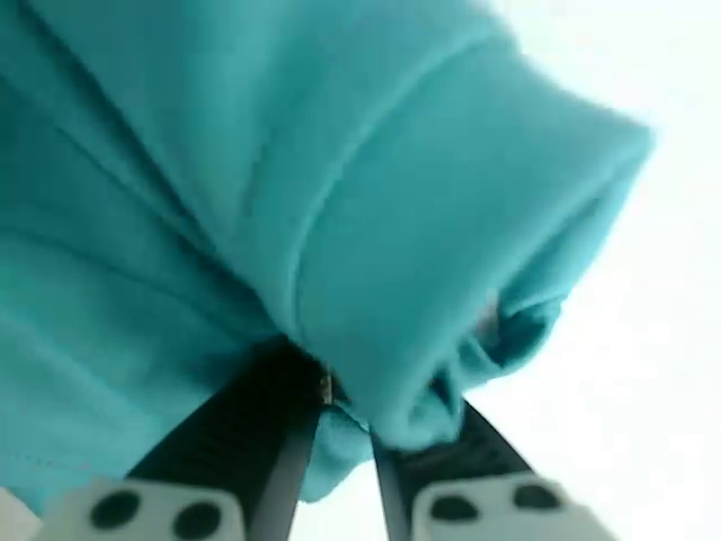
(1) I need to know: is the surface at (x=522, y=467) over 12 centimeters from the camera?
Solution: nope
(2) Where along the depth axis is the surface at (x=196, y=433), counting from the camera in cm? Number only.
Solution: 9.1
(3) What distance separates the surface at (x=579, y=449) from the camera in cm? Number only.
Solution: 13.7
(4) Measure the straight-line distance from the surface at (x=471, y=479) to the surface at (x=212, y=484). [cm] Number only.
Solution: 4.1
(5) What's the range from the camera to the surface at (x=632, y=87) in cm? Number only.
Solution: 9.4
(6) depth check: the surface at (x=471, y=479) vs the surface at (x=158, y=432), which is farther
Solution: surface at (x=158, y=432)
